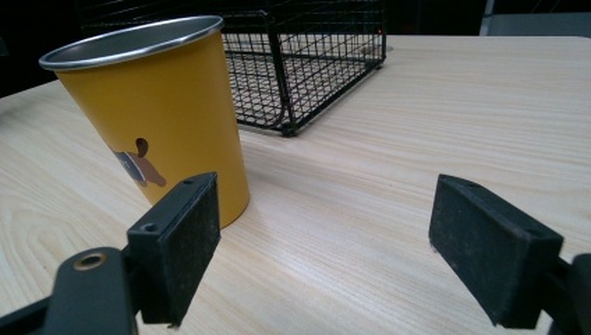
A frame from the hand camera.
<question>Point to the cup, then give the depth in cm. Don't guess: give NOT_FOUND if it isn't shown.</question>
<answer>[156, 116], 13.7 cm</answer>
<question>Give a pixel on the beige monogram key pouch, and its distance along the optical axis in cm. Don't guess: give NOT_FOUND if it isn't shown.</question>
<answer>NOT_FOUND</answer>
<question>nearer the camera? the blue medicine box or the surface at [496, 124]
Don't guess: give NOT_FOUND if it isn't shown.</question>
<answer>NOT_FOUND</answer>
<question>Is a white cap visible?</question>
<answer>No.</answer>
